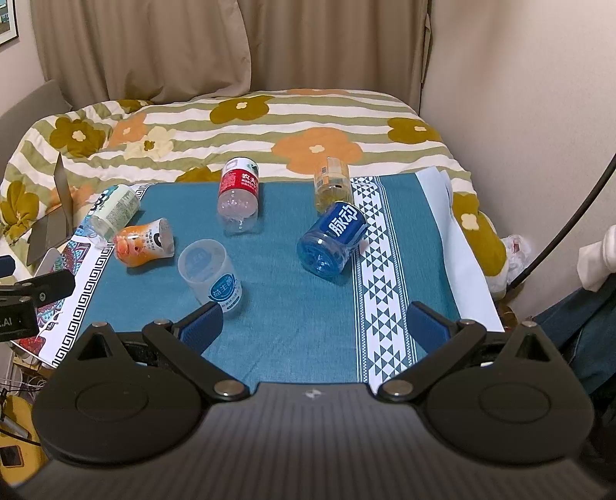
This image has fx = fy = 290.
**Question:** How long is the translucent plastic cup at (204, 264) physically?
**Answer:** Somewhere around 9.0 centimetres.

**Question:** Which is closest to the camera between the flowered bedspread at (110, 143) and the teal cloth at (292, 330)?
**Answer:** I'd say the teal cloth.

